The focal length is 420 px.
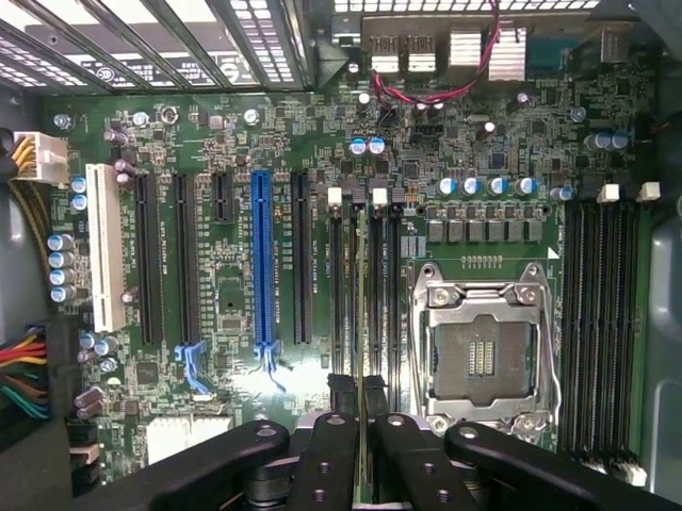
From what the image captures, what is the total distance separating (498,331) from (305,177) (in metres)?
0.13

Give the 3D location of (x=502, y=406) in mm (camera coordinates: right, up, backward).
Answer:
(88, -79, -227)

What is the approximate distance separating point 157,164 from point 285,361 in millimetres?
126

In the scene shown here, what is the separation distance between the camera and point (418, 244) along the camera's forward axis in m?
0.23

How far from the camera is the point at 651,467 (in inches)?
8.90

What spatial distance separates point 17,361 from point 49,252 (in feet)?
0.20

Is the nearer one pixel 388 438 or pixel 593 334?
pixel 388 438

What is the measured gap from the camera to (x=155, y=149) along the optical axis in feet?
0.73

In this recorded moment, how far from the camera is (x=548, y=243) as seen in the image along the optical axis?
0.735 feet

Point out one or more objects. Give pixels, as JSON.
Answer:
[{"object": "ram", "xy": [362, 397]}]

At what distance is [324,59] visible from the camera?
0.21 m

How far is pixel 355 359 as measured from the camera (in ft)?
0.75

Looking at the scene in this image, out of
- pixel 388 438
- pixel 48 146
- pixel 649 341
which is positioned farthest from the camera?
pixel 649 341

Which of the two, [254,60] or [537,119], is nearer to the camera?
[254,60]

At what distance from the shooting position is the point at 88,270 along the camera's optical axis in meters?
0.23

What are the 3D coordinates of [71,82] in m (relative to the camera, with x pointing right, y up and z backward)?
(-0.131, 0.087, -0.202)

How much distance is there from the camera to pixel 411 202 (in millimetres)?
223
